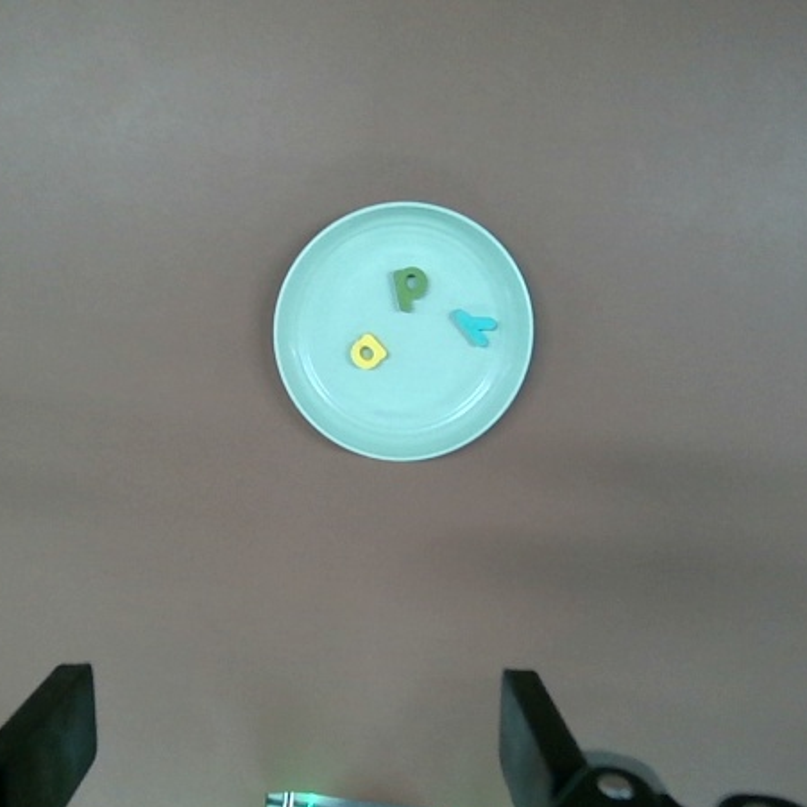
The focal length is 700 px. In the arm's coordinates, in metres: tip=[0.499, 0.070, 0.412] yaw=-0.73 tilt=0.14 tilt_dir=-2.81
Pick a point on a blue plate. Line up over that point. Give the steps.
Blue plate: pixel (403, 371)
Going straight down, the gripper lands at: (365, 388)
Offset right in the picture: about 0.031 m
Offset up in the picture: about 0.014 m
Picture right, in the arm's axes = (cos(yaw), sin(yaw)) = (cos(-0.73), sin(-0.73)) = (0.745, -0.667)
Picture up, in the arm's axes = (-sin(yaw), cos(yaw)) = (0.667, 0.745)
Move = offset right * picture right + offset up * picture up = 0.031 * (0.745, -0.667) + 0.014 * (0.667, 0.745) = (0.032, -0.010) m
New position = tip + move = (0.499, 0.070) + (0.032, -0.010) = (0.531, 0.060) m
Length of the move = sqrt(0.032^2 + (-0.010)^2) = 0.034 m
Lined up already (within 0.02 m)? 0.034 >= 0.02, so no
